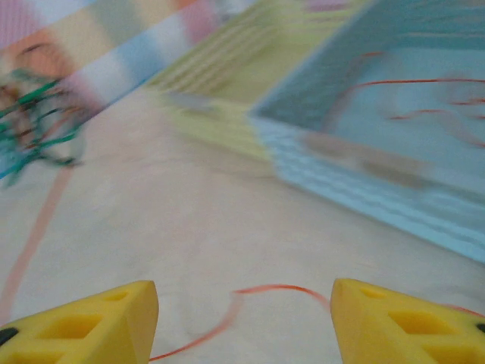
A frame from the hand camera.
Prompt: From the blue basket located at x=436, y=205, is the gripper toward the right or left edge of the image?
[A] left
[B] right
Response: [A] left

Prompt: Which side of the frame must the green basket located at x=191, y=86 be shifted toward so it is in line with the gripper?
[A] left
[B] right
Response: [B] right

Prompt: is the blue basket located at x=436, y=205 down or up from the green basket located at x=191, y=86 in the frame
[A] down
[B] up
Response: [A] down

